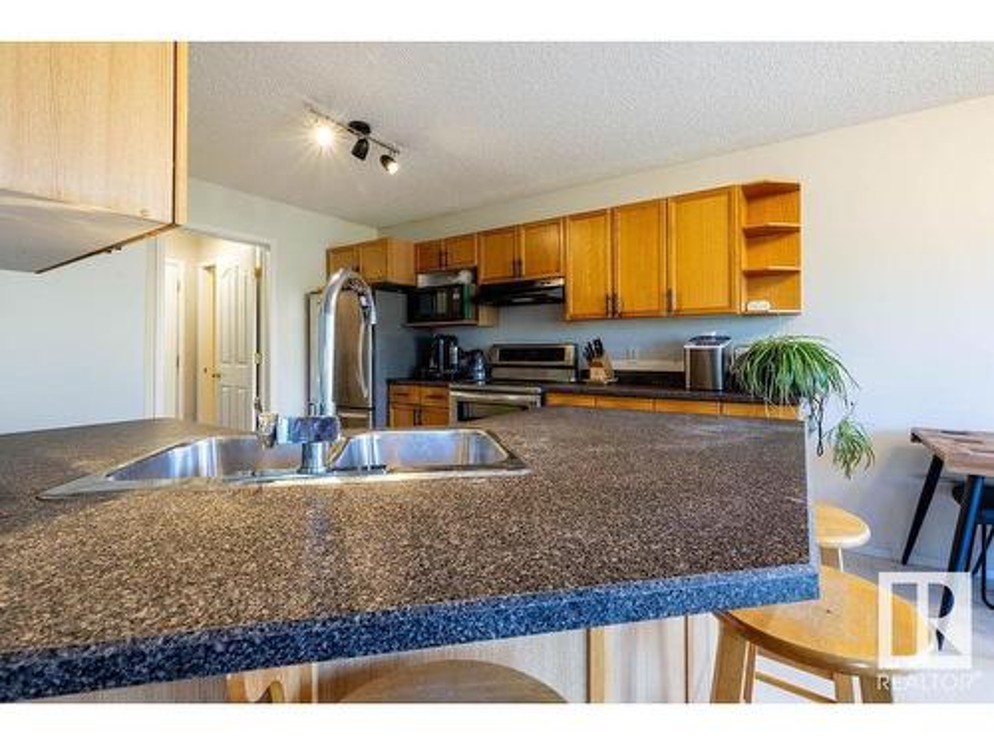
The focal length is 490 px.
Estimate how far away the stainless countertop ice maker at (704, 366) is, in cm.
307.4
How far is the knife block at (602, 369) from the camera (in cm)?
365.8
